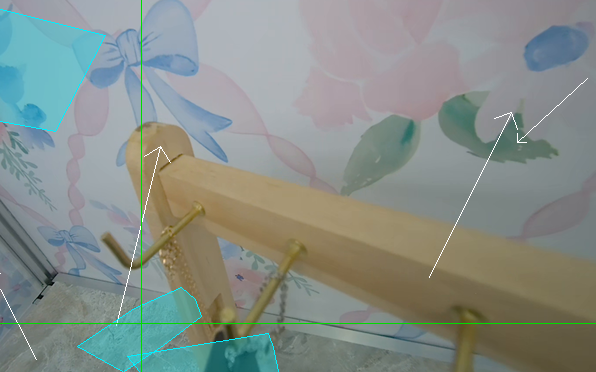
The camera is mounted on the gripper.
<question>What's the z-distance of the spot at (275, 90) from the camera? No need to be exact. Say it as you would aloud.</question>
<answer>two hundred sixty-five millimetres</answer>
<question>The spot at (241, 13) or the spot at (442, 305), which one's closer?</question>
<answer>the spot at (442, 305)</answer>
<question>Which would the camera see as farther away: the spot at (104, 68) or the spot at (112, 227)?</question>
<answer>the spot at (112, 227)</answer>
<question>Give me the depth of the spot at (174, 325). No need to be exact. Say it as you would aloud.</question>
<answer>four hundred thirty-six millimetres</answer>
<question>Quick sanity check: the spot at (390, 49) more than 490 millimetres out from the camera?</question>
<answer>no</answer>
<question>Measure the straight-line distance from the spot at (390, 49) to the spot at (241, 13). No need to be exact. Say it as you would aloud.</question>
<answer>one hundred eighteen millimetres</answer>
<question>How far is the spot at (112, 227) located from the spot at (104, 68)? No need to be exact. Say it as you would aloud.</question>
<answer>two hundred forty-eight millimetres</answer>
